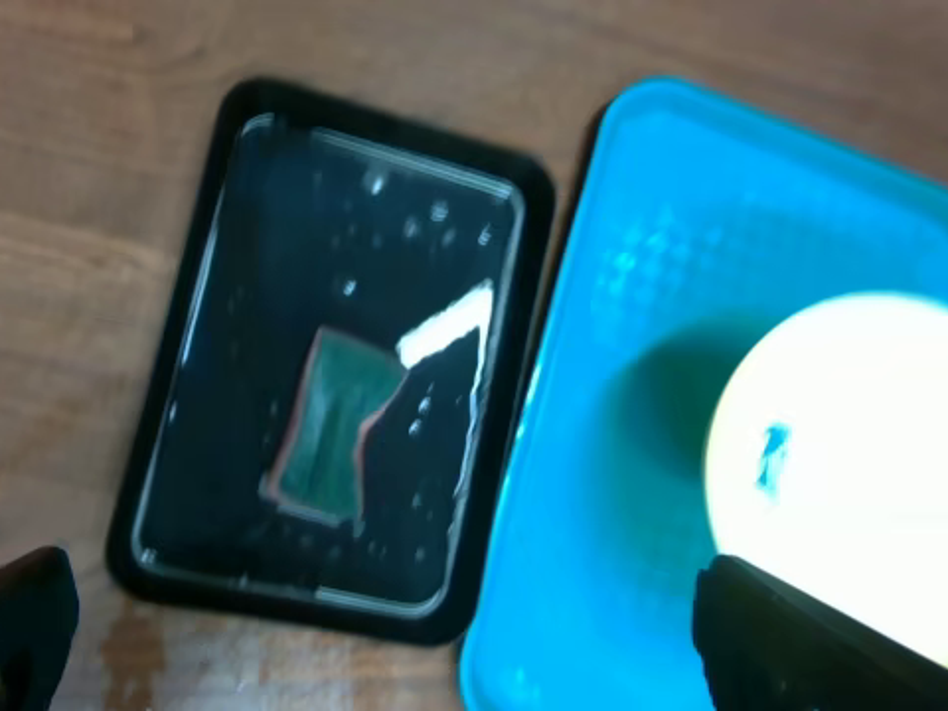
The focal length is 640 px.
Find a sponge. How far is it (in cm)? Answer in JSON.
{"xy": [328, 419], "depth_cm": 35.7}
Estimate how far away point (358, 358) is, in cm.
36.2
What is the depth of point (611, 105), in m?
0.395
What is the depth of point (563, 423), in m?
0.385
